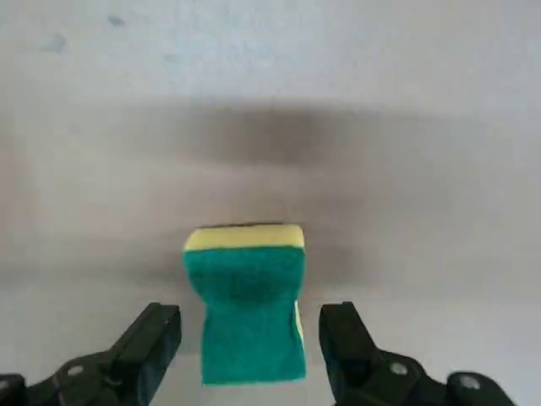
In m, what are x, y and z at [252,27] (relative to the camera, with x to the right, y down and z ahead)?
(-0.011, -0.092, 0.167)

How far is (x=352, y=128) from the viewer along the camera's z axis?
0.607 ft

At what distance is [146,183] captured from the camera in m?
0.193

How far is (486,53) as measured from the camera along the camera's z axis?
17.4 centimetres

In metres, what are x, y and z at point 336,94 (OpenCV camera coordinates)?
(0.034, -0.062, 0.179)

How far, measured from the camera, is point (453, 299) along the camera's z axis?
222 mm

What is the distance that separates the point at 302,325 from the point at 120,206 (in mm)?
141

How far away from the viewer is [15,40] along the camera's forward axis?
0.167 metres

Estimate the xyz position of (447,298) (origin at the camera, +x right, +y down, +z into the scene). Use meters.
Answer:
(0.119, 0.063, 0.222)

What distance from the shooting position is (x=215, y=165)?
0.190 metres

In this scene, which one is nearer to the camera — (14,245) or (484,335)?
(14,245)

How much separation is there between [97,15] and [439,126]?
0.192 metres

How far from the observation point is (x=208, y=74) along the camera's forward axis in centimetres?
17.4

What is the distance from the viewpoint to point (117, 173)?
0.625 feet

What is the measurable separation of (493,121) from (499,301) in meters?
0.124

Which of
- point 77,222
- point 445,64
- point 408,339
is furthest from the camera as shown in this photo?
point 408,339

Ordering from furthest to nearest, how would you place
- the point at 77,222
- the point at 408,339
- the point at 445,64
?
the point at 408,339, the point at 77,222, the point at 445,64

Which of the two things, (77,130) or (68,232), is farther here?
(68,232)

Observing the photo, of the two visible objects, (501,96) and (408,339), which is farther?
(408,339)

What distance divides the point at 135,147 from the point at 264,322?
0.124 metres

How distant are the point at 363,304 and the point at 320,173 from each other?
0.096 m

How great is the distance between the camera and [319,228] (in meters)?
0.204

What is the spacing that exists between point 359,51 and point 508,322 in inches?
8.33
